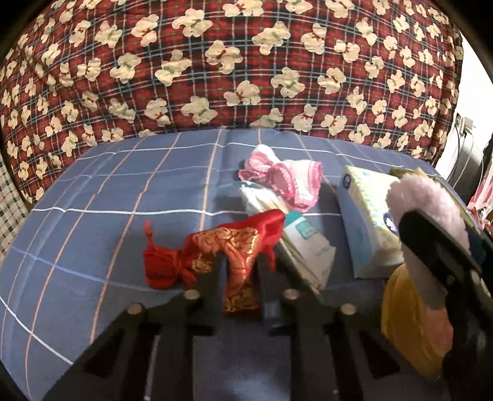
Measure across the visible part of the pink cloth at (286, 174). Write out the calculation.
Actual size ~ 9.2 cm
Endpoints: (251, 154), (318, 192)
Size in pixels = sqrt((318 - 251)**2 + (192 - 154)**2) = 77 px
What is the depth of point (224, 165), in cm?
27.6
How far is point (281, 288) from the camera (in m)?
0.084
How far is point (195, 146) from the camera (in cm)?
32.9
